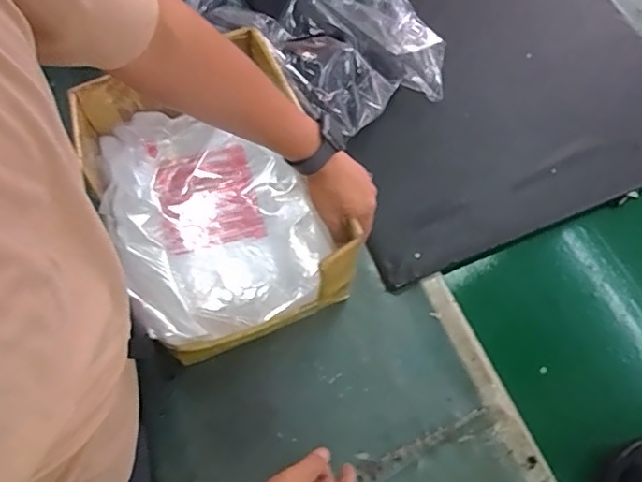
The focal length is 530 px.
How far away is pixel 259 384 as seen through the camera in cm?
83.3

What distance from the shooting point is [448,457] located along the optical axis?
77.9cm

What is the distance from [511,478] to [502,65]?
29.37 inches

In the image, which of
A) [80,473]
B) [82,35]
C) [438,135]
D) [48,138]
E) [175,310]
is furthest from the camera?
[438,135]

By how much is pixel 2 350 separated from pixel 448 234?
727mm

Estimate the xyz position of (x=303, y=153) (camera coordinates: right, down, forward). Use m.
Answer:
(-0.020, -0.103, 0.631)

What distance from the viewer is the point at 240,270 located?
33.74 inches

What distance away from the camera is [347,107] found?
0.922 m

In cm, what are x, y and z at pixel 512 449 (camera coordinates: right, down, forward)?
(28.1, 30.6, 77.7)

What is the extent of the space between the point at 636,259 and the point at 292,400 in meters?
0.866

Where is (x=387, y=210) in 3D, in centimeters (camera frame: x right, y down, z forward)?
(11.5, -5.3, 91.3)

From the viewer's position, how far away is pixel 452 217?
913mm

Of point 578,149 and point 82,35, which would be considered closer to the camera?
point 82,35

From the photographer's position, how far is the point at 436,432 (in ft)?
2.605

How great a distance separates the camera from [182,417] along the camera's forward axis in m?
0.814

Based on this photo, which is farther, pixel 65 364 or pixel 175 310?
pixel 175 310

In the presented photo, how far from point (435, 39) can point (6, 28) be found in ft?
2.917

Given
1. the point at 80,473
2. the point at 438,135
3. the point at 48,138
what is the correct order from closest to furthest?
the point at 48,138 → the point at 80,473 → the point at 438,135

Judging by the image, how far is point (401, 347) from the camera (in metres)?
0.845

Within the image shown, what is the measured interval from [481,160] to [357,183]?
0.386 m

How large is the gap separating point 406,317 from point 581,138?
0.474m

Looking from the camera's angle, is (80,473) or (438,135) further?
(438,135)

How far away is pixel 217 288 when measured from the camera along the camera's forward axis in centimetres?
84.0
